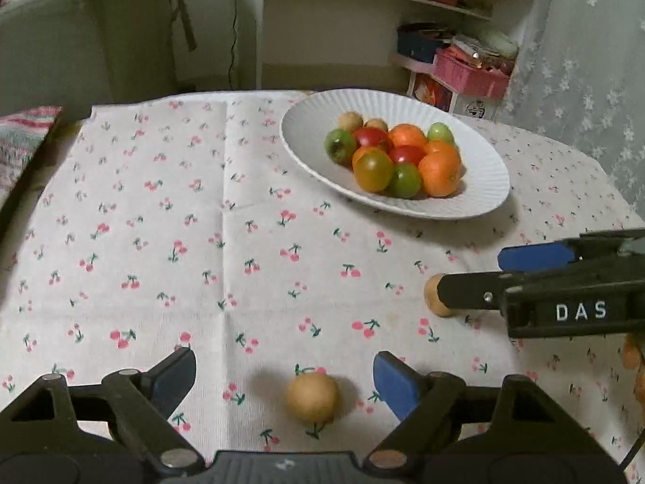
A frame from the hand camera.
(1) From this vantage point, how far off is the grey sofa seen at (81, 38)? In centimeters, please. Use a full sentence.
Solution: Along the camera's viewing axis, the grey sofa is 30.0 centimeters out.
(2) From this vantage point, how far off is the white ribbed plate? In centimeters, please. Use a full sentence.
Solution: Along the camera's viewing axis, the white ribbed plate is 27.4 centimeters out.
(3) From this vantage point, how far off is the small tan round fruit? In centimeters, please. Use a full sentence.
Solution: Along the camera's viewing axis, the small tan round fruit is 16.3 centimeters out.
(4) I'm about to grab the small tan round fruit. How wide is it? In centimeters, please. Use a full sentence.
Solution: The small tan round fruit is roughly 2.6 centimeters across.
